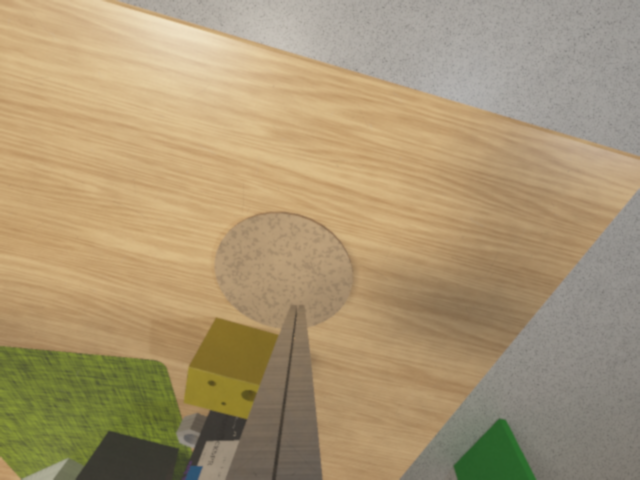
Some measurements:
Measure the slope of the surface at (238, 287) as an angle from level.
0°
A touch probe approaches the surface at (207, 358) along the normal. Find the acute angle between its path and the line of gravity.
90°
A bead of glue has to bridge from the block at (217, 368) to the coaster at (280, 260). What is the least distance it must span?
0.4 in
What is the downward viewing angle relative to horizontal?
62°
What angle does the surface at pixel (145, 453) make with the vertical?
0°
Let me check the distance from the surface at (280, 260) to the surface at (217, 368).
3.4 in
